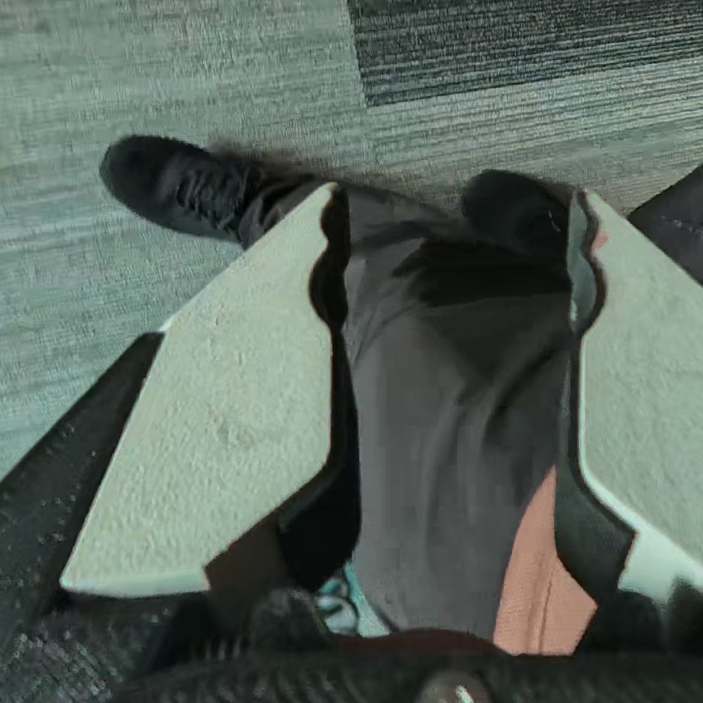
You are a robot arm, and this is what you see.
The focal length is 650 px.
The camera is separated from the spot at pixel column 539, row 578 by 185 mm.
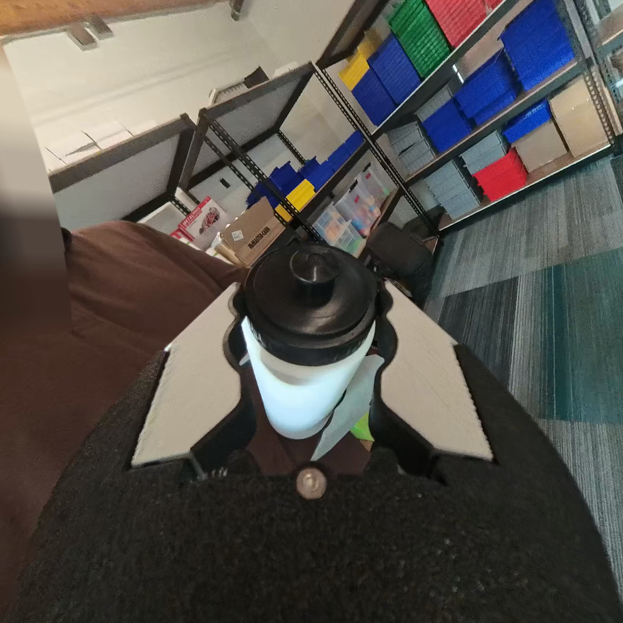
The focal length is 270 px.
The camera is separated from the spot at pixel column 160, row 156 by 1339 mm.
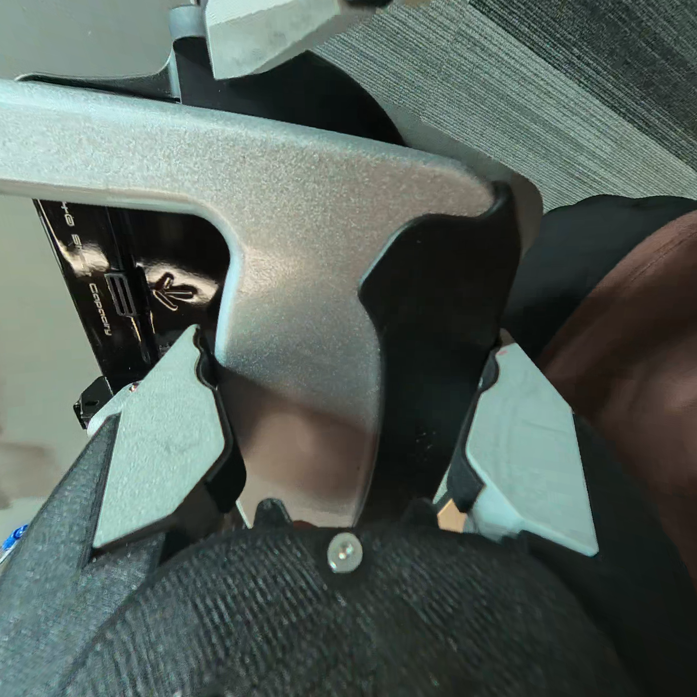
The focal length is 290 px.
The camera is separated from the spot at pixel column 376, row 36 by 689 mm.
